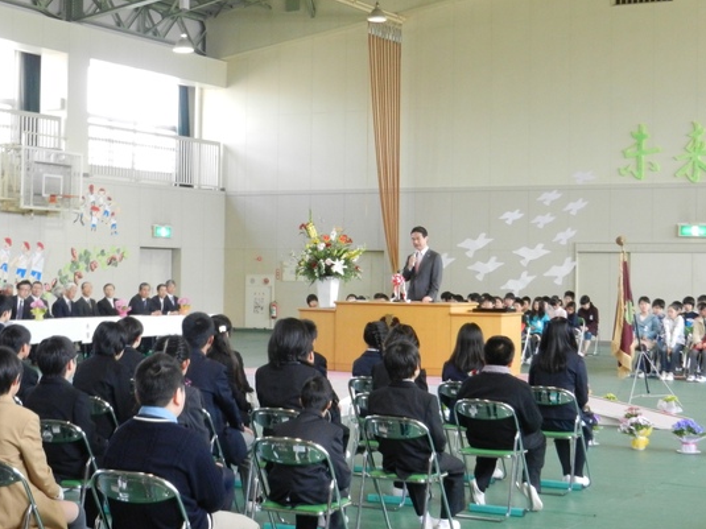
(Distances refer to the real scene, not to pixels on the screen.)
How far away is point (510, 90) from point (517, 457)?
1454cm

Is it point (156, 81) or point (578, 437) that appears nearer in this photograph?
point (578, 437)

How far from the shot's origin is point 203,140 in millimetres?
23341

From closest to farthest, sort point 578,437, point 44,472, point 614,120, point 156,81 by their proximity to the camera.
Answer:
point 44,472
point 578,437
point 614,120
point 156,81

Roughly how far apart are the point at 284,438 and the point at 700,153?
51.0 feet

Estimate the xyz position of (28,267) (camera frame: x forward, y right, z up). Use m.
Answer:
(19.01, -6.07, -0.05)

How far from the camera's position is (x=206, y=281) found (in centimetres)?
2340

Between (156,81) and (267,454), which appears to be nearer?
(267,454)

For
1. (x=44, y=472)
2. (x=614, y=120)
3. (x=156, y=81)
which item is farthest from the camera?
(x=156, y=81)

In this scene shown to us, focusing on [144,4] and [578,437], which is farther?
[144,4]

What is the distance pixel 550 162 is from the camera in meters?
19.8

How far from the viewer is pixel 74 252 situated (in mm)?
19979

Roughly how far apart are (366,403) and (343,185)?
51.9 ft

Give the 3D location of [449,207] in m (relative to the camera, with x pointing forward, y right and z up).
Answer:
(20.87, 1.98, 1.17)

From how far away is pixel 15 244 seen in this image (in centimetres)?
1875

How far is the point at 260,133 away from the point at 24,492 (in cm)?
1945

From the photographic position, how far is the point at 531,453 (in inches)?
263

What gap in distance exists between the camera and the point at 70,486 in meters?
5.15

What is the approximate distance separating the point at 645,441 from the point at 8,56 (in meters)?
15.1

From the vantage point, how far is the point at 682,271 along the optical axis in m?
18.8

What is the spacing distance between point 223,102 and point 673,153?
34.0 ft

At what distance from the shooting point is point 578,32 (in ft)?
64.1

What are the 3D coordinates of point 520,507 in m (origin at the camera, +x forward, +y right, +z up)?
(6.71, 1.11, -1.60)
